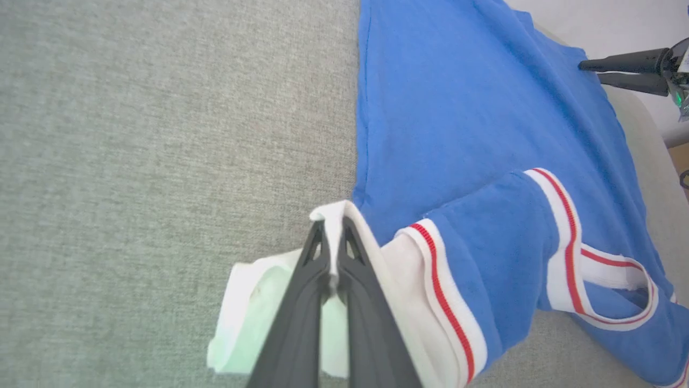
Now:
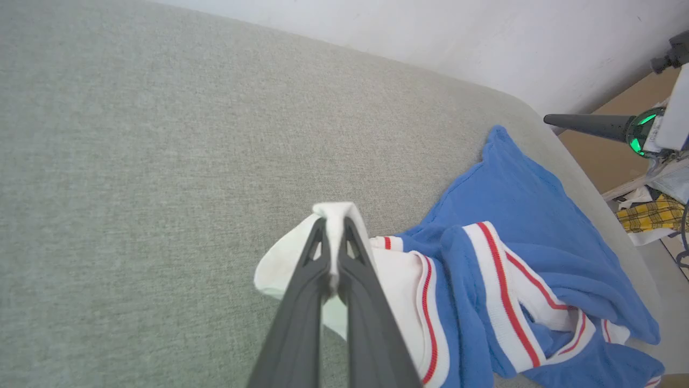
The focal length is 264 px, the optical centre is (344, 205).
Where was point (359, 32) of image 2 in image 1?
out of view
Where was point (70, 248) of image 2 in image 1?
[257, 82]
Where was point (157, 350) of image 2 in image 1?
[317, 190]
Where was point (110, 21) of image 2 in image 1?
out of view
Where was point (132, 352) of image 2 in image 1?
[298, 185]
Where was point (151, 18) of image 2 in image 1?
out of view
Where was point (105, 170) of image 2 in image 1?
[285, 26]
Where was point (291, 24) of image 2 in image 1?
out of view
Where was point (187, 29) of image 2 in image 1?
out of view
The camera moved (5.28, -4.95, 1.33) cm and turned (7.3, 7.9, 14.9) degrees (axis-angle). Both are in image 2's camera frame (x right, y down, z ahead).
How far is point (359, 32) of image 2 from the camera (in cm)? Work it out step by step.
Same point in image 1: out of view, so can't triangulate
Depth by eye ≈ 46.6 cm
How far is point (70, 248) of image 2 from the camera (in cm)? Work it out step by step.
Same point in image 1: (257, 82)
Lens distortion: too large to triangulate
Depth by eye ≈ 11.6 cm
